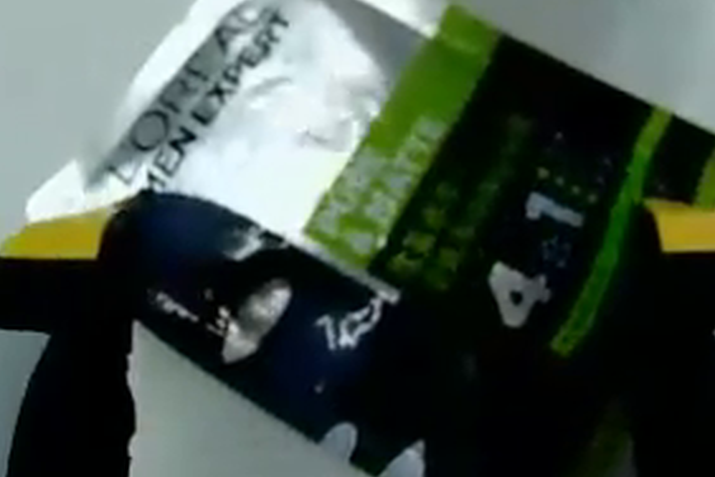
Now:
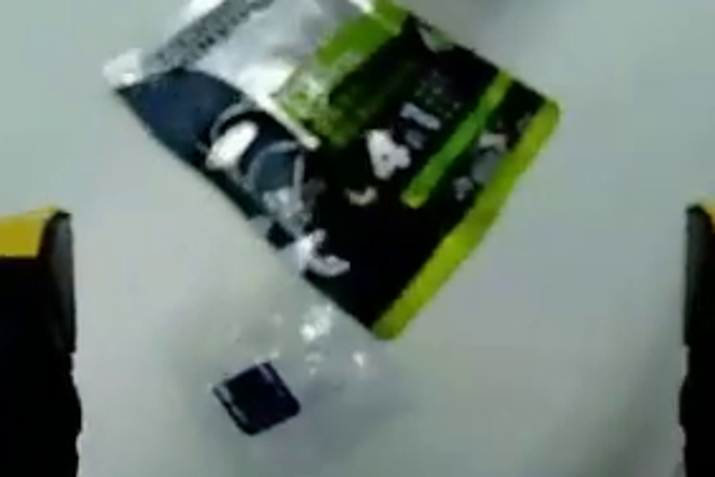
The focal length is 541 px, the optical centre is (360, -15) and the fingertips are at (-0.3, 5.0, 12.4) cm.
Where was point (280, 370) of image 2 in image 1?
out of view
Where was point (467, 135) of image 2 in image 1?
[623, 220]
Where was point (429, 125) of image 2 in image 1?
[570, 222]
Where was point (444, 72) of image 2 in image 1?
[572, 131]
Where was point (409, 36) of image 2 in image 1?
[507, 74]
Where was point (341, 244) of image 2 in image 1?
[467, 442]
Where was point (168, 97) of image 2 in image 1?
[141, 244]
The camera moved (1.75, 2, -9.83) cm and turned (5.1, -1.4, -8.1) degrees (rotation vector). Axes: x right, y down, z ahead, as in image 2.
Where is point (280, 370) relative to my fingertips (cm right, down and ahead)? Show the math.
Match in image 1: out of view, so can't triangulate
Depth ≈ 14.3 cm
Right of the camera ≈ -2.7 cm
Down from the camera ≈ 12.6 cm
Offset = (right, down, depth) − fingertips = (-2.7, 12.6, 14.3) − (-0.3, 5.0, 12.4) = (-2.4, 7.6, 1.9) cm
Between the fingers? no
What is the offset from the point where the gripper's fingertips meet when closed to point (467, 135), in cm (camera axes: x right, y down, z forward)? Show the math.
Match in image 1: (623, 220)
Lens distortion: too large to triangulate
Depth ≈ 20.5 cm
Right of the camera ≈ 4.2 cm
Down from the camera ≈ 5.9 cm
Offset = (right, down, depth) − fingertips = (4.2, 5.9, 20.5) − (-0.3, 5.0, 12.4) = (4.5, 0.9, 8.1) cm
Between the fingers? no
